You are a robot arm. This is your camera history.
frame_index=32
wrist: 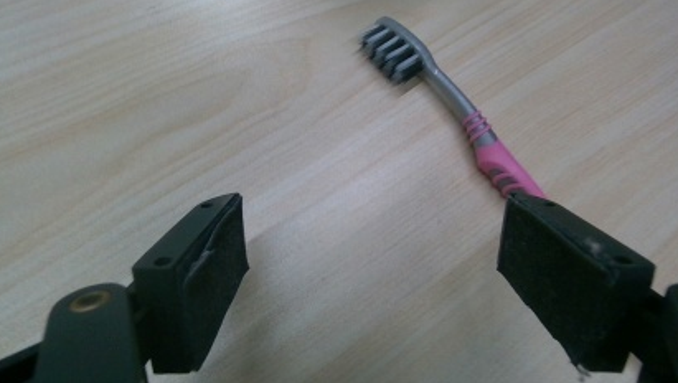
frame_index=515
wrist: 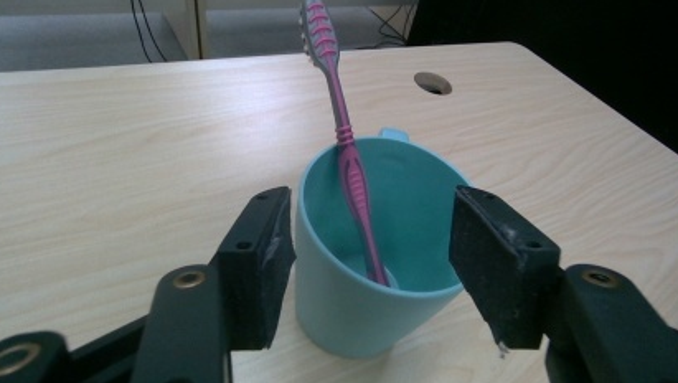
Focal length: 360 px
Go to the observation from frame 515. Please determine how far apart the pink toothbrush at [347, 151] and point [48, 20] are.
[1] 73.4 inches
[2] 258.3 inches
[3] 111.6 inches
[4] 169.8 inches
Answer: 1
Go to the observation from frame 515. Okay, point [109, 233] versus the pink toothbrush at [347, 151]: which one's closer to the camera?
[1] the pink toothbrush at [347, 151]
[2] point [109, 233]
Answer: 1
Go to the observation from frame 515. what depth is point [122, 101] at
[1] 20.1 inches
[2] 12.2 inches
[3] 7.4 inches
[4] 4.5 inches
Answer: 2
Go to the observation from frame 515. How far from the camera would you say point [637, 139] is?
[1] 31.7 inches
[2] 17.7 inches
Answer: 2
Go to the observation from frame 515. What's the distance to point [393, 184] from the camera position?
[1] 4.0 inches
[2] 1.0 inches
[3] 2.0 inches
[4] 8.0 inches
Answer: 4
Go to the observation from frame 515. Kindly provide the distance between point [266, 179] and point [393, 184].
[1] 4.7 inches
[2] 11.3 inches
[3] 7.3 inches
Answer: 1
